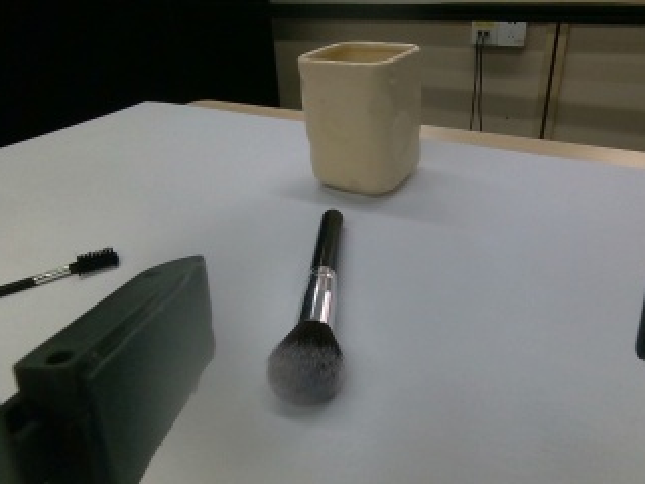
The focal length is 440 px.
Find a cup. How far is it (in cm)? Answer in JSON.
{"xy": [359, 75], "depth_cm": 31.4}
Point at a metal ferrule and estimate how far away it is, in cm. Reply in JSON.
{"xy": [317, 303], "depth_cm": 23.8}
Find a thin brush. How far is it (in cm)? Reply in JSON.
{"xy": [101, 259], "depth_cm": 30.0}
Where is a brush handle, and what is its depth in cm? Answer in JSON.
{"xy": [333, 216], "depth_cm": 31.7}
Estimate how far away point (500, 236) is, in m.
0.31
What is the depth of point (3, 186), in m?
0.43
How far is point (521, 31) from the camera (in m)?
1.34
